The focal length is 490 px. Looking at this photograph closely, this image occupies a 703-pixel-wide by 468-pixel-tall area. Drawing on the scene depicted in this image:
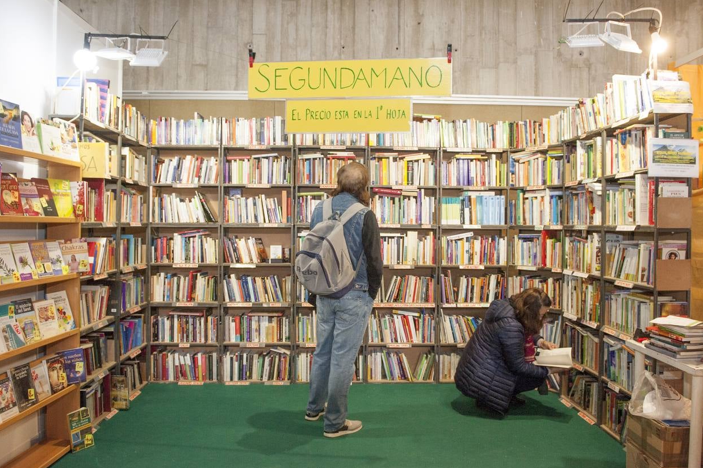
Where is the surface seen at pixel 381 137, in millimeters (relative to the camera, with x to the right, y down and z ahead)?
(303, -963, 4881)

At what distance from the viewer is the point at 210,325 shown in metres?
4.88

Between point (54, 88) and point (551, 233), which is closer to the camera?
point (54, 88)

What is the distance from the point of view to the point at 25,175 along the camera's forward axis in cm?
320

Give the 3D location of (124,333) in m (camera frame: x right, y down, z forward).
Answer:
(-2.02, 0.88, 4.40)

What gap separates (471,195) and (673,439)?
2.87m

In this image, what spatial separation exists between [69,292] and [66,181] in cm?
74

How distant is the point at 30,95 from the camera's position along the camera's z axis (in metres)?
3.43

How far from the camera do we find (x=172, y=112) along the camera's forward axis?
531 centimetres

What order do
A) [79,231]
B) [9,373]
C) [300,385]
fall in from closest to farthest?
[9,373], [79,231], [300,385]

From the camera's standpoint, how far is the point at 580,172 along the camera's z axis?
13.8 feet

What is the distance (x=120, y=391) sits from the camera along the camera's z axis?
399 centimetres

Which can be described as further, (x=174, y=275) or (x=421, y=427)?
(x=174, y=275)

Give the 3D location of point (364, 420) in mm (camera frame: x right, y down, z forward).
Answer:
(99, 1436, 3818)

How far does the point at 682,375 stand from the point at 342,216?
7.73 ft

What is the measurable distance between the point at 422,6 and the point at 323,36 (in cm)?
114

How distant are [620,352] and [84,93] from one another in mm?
4332

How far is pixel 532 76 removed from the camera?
5.37 m

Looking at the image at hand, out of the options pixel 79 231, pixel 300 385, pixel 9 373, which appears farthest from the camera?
pixel 300 385

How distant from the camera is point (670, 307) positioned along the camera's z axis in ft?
10.7

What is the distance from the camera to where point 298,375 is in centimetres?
487

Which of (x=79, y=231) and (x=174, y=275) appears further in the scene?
(x=174, y=275)

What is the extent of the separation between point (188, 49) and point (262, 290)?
2748 mm
